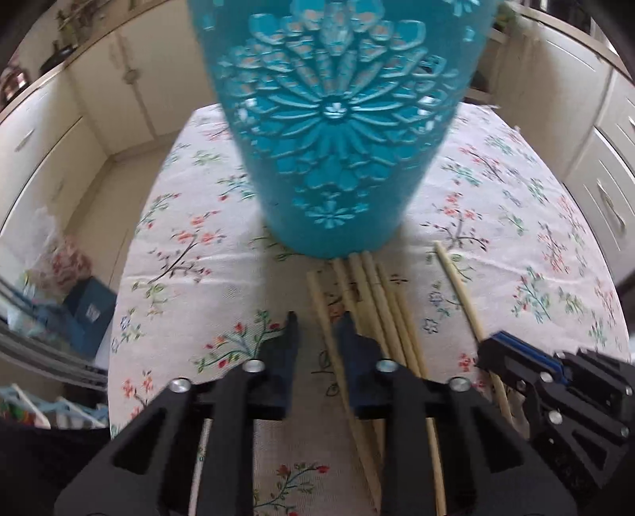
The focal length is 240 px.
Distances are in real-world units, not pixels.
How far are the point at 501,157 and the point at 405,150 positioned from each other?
249 mm

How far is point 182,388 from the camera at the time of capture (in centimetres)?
6.2

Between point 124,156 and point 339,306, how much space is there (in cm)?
149.7

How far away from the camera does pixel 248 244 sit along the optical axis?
15.7 cm

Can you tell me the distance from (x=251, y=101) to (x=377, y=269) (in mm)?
115

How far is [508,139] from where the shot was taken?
0.239m

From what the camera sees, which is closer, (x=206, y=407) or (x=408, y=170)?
(x=206, y=407)

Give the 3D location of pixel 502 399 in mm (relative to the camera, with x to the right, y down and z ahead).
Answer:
(112, 85, 95)

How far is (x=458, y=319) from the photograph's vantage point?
0.127 meters

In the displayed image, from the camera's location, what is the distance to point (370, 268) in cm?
14.5

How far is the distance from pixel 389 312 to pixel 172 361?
0.129 meters

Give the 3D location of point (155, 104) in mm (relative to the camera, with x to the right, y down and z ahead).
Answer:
(-734, -704, 771)

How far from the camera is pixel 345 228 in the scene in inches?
4.75

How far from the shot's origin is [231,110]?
0.249 feet

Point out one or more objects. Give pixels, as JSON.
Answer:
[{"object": "clear plastic bag", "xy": [60, 254]}, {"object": "blue box", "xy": [89, 314]}, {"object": "pale tiled floor", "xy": [99, 191]}]

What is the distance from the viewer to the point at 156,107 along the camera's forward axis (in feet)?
2.580

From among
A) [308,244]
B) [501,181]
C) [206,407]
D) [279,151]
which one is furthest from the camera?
[501,181]
